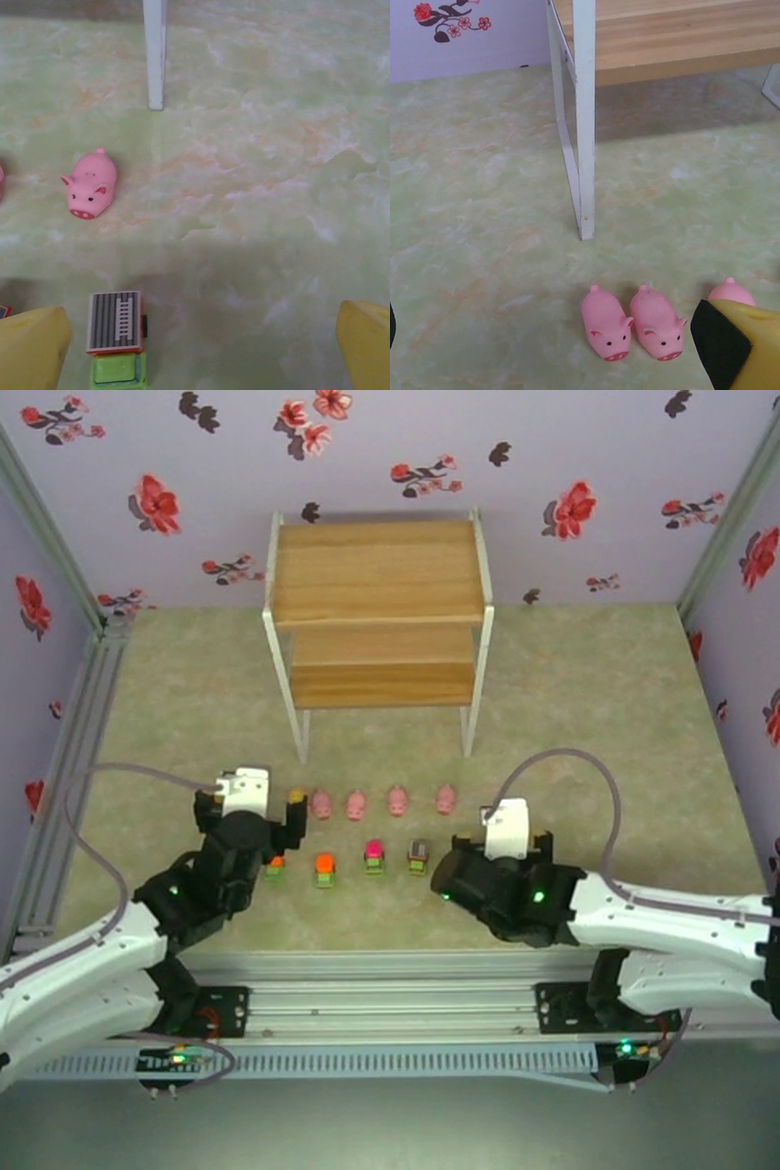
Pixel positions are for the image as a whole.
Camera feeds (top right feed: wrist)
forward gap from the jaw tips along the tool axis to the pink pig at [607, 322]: 80 millimeters
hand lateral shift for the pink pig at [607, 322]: Right by 43 millimeters
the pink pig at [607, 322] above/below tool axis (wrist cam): Down by 111 millimeters
